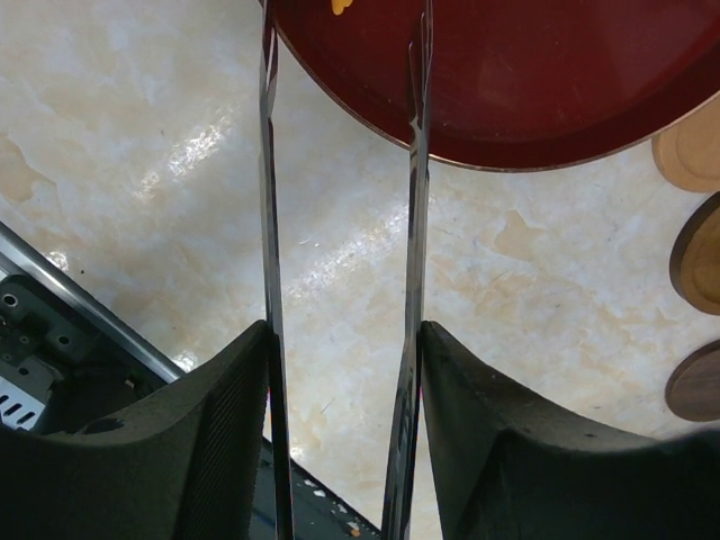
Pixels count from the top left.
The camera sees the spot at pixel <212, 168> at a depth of 275mm.
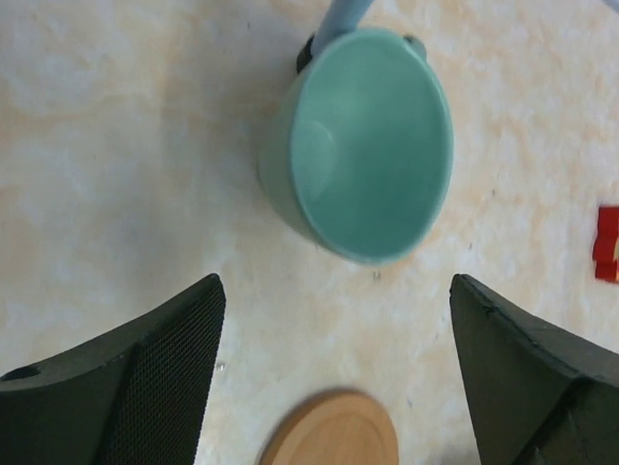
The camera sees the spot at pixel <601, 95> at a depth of 423mm.
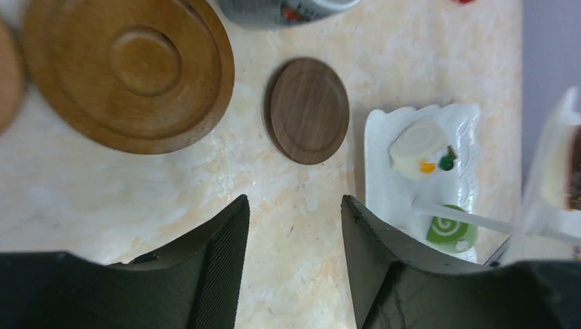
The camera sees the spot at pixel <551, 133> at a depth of 219mm.
